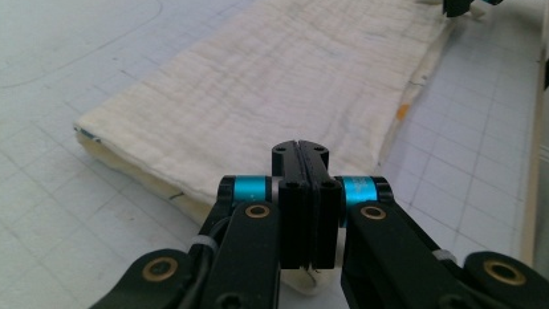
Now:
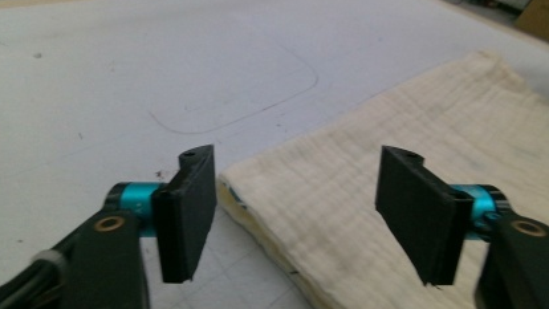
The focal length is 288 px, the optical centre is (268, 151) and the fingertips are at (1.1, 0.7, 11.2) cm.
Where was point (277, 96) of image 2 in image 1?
[118, 31]
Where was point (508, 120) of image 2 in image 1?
[363, 8]
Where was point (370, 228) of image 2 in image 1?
[241, 127]
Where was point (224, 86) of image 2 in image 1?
[54, 34]
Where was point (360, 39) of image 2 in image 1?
out of view
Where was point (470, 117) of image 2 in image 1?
[328, 10]
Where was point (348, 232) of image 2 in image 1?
[217, 135]
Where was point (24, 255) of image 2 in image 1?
out of view
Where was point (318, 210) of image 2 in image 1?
[183, 122]
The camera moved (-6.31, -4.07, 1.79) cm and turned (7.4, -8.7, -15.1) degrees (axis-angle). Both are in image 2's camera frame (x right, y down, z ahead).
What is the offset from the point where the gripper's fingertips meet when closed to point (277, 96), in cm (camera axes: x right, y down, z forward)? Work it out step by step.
Same point in image 1: (118, 31)
Lens distortion: small
Corrected for the turn = (118, 31) rotated by (-7.4, 8.7, 15.1) degrees = (202, 52)
Disparity in x = 202 − 277 = -75 px
Pixels from centre = 202 − 268 = -66 px
Depth = (focal length × move right − pixels from centre × move ahead) / disparity = (288 × (-6.31) − (-66) × 1.79) / (-75) = (-1817.28 − (-118.14)) / (-75) = -1699.14 / (-75) = 22.7 cm
Right of the camera = (x − centre x) × depth / focal length = (277 − 268) × 22.7 / 288 = 0.7 cm
Down from the camera = (y − centre y) × depth / focal length = (96 − 151) × 22.7 / 288 = -4.3 cm
Offset = (right, down, depth) − fingertips = (0.7, -4.3, 22.7) − (1.1, 0.7, 11.2) = (-0.4, -5.0, 11.5) cm
Would closing now pinch that exact spot? no
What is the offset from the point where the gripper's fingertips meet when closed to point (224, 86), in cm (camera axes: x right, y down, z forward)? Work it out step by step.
Same point in image 1: (54, 34)
Lens distortion: small
Corrected for the turn = (54, 34) rotated by (-7.4, 8.7, 15.1) degrees = (151, 44)
Disparity in x = 151 − 224 = -73 px
Pixels from centre = 151 − 268 = -117 px
Depth = (focal length × move right − pixels from centre × move ahead) / disparity = (288 × (-6.31) − (-117) × 1.79) / (-73) = (-1817.28 − (-209.43)) / (-73) = -1607.85 / (-73) = 22.0 cm
Right of the camera = (x − centre x) × depth / focal length = (224 − 268) × 22.0 / 288 = -3.4 cm
Down from the camera = (y − centre y) × depth / focal length = (86 − 151) × 22.0 / 288 = -5.0 cm
Offset = (right, down, depth) − fingertips = (-3.4, -5.0, 22.0) − (1.1, 0.7, 11.2) = (-4.5, -5.7, 10.8) cm
Would closing now pinch that exact spot? no
